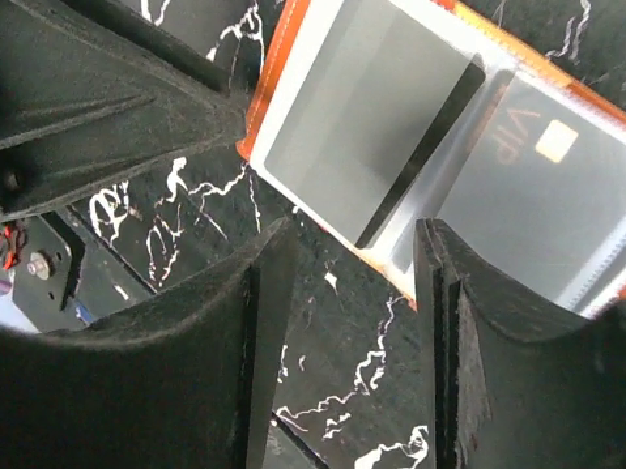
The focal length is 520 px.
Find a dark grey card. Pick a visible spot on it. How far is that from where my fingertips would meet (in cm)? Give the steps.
Where the fingertips would meet: at (354, 227), depth ≈ 14.9 cm
Dark grey card: at (379, 82), depth ≈ 17.3 cm
Forward = object depth - fingertip depth = 17.3 - 14.9 = 2.4 cm
Right of the fingertips ≈ 0.7 cm
Down from the fingertips ≈ -4.6 cm
Total distance = √(forward² + right² + down²) = √(2.4² + 0.7² + (-4.6)²) = 5.2 cm
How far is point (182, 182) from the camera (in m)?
0.254
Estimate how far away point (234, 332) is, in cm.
8.6
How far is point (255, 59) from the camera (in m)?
0.211
